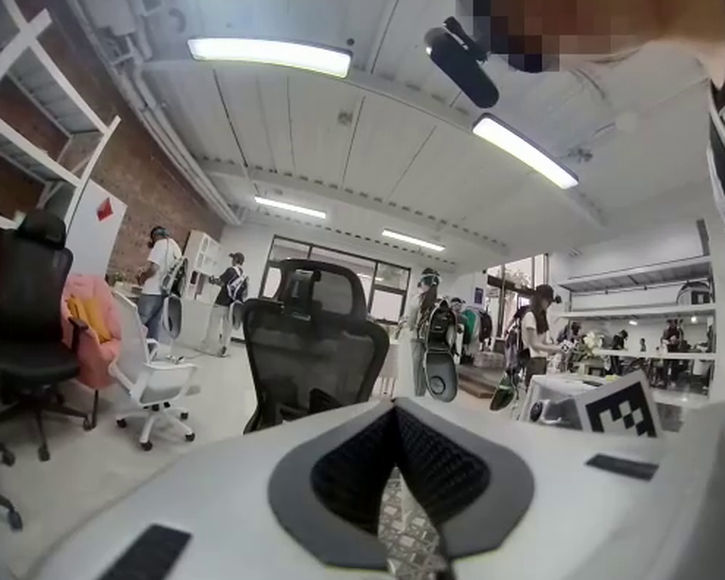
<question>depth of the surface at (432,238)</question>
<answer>3.63 m</answer>
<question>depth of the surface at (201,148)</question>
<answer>2.42 m</answer>
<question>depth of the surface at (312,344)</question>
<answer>0.64 m</answer>
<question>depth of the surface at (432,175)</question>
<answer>2.37 m</answer>
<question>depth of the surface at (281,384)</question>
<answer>0.70 m</answer>
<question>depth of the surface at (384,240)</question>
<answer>4.25 m</answer>
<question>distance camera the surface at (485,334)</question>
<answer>3.43 m</answer>
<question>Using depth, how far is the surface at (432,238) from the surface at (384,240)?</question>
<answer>1.00 m</answer>
